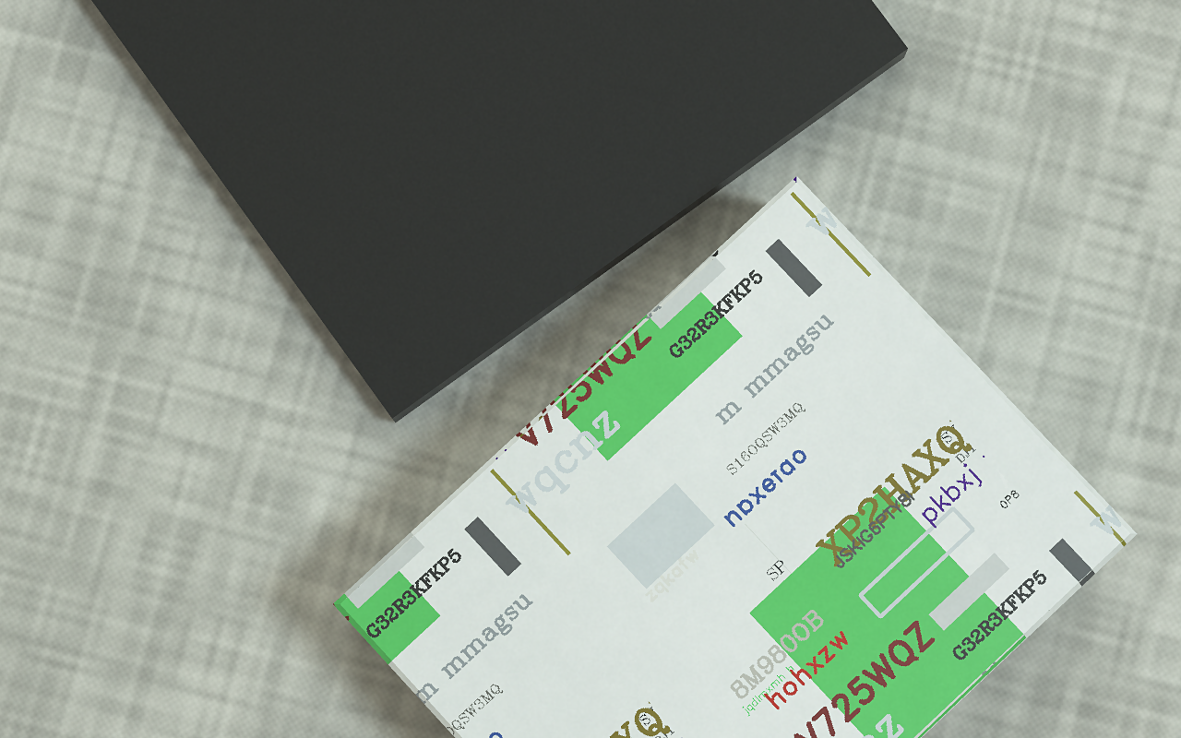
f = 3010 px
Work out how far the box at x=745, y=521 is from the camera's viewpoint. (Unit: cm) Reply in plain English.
43.7 cm.
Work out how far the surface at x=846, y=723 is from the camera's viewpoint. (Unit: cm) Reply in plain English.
43.4 cm.
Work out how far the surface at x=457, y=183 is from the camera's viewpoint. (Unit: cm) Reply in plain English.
46.8 cm.
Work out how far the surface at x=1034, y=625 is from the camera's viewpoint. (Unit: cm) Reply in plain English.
43.5 cm.
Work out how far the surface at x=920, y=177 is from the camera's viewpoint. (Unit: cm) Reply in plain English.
47.4 cm.
